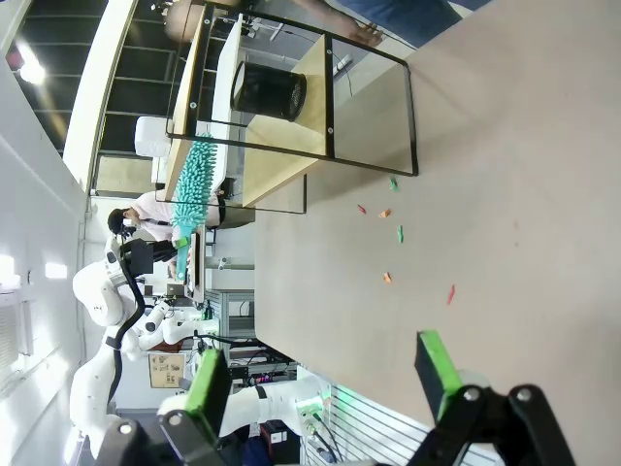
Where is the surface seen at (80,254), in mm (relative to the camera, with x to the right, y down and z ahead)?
(-3681, 236, 4741)

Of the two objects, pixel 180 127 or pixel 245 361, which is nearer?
pixel 180 127

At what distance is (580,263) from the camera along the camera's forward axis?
279mm

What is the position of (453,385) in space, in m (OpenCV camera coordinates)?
(0.045, 0.046, 0.098)

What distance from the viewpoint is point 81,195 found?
4.604 m

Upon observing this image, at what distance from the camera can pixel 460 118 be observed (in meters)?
0.432

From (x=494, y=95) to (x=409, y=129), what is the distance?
166 mm

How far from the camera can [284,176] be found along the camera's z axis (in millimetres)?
560

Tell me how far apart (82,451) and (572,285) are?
5142 millimetres

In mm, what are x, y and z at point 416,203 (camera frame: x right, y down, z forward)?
(160, -55, 512)

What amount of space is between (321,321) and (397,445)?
34.9 cm

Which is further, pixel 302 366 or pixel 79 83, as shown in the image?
pixel 79 83

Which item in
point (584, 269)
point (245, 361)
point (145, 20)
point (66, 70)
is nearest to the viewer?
point (584, 269)

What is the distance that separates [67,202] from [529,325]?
5.066m

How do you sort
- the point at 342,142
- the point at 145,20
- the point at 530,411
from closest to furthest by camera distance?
the point at 530,411
the point at 342,142
the point at 145,20

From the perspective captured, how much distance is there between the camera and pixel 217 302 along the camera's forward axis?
240.4 centimetres

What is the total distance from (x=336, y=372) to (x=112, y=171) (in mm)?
5532

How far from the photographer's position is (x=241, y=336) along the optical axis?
7.673 feet

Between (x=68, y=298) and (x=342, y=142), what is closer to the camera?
(x=342, y=142)

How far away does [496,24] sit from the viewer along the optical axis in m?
0.358

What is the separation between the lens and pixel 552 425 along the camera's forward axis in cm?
7.0

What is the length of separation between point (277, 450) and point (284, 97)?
5.773 feet

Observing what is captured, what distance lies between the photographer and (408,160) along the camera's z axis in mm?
532
